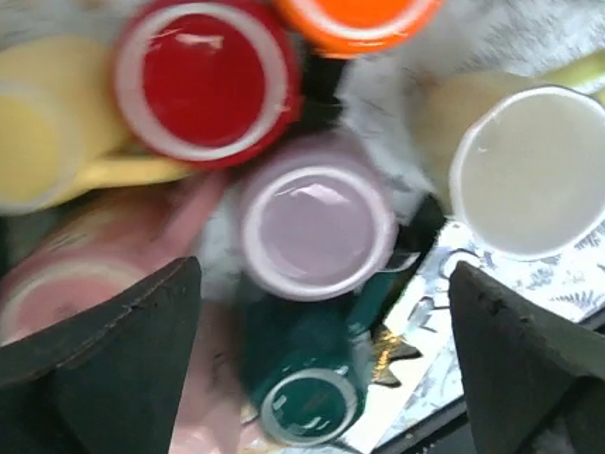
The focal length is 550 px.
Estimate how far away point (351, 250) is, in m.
0.283
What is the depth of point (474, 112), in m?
0.254
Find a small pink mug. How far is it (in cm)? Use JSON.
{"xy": [133, 230], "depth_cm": 26.2}
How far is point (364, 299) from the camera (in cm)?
30.9
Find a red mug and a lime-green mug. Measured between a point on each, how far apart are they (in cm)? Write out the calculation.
Red mug: at (205, 65), depth ≈ 24.4 cm
Lime-green mug: at (521, 152), depth ≈ 27.3 cm
Offset across the image ≈ 15.5 cm
Depth offset = 27.3 - 24.4 = 2.9 cm
Total distance = sqrt(offset across the image^2 + depth offset^2) = sqrt(15.5^2 + 2.9^2) = 15.8 cm
